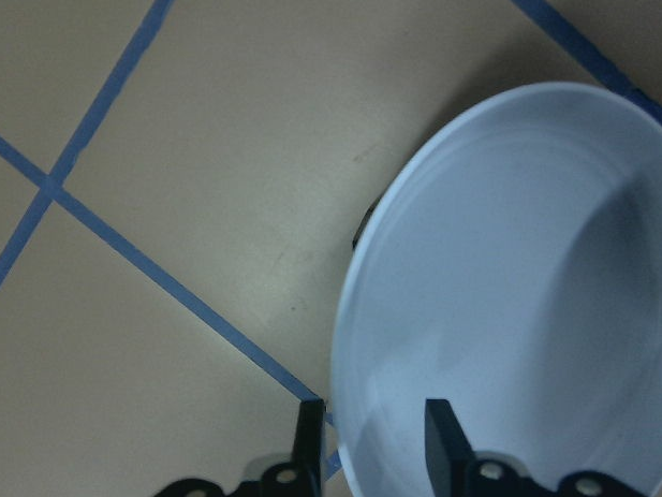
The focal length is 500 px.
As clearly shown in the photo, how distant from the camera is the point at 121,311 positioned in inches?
10.82

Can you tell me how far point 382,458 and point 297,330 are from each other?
0.080 metres

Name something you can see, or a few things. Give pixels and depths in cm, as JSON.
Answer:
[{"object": "blue plate", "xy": [526, 293], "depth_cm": 22.1}]

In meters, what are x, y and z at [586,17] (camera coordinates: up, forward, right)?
(0.091, 0.196, 0.101)

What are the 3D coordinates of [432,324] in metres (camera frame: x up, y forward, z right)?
(-0.035, 0.225, 0.046)

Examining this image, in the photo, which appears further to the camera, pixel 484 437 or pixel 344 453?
pixel 484 437

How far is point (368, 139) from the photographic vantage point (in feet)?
0.735

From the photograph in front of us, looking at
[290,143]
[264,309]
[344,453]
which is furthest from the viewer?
[264,309]

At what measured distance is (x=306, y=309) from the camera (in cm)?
25.3

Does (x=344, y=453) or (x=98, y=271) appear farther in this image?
(x=98, y=271)

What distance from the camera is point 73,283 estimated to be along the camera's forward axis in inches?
10.86

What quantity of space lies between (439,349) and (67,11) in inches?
9.26

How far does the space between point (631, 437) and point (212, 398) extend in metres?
0.209

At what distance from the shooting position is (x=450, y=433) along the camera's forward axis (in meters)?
0.134

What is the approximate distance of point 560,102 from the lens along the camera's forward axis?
0.609ft

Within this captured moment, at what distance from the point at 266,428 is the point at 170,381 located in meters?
0.061

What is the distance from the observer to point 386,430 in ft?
0.687

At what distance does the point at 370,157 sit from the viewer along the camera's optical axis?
226 mm
